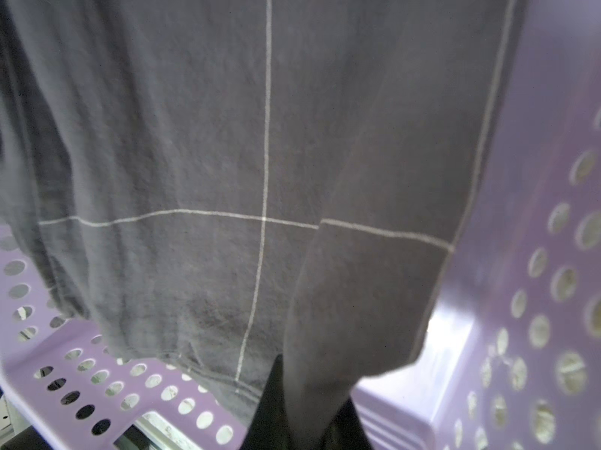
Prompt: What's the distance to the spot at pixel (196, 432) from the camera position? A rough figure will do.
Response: ~0.15 m.

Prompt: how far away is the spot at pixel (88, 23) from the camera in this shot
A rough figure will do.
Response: ~0.09 m.

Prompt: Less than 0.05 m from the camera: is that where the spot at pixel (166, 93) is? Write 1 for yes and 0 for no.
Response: 0

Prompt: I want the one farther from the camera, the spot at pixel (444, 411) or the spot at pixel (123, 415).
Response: The spot at pixel (123, 415).

